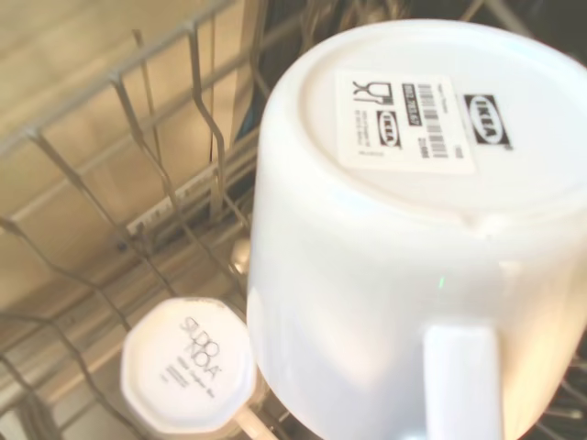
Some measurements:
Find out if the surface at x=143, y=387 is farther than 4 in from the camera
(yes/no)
yes
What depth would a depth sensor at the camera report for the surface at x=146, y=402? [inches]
9.2 in
